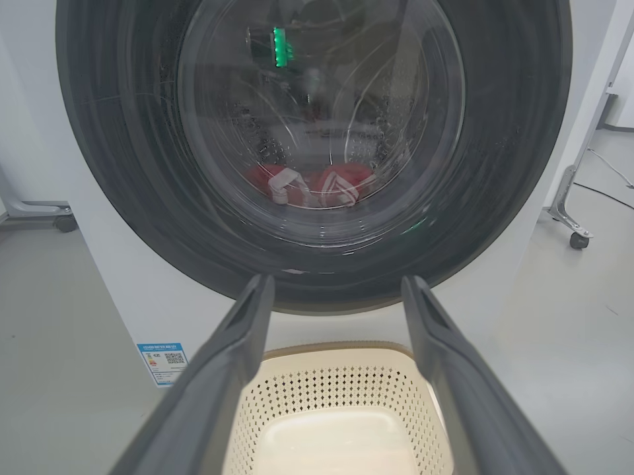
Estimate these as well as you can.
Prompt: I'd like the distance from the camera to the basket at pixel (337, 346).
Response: around 483 millimeters

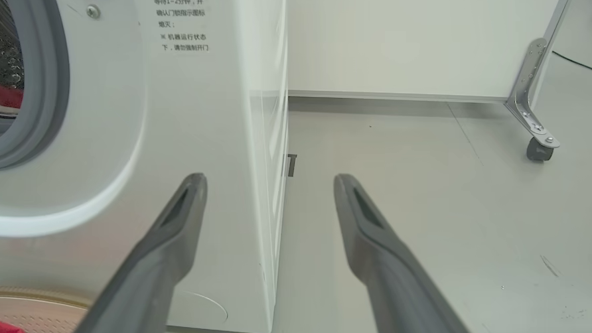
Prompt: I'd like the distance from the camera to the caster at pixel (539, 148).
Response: around 795 millimeters

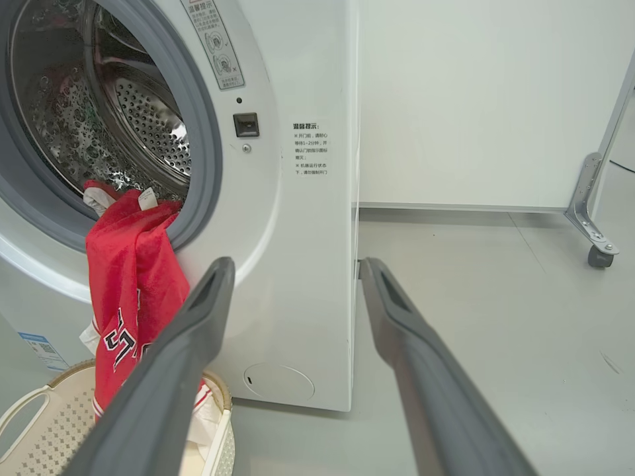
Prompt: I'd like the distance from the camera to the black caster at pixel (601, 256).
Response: around 816 millimeters

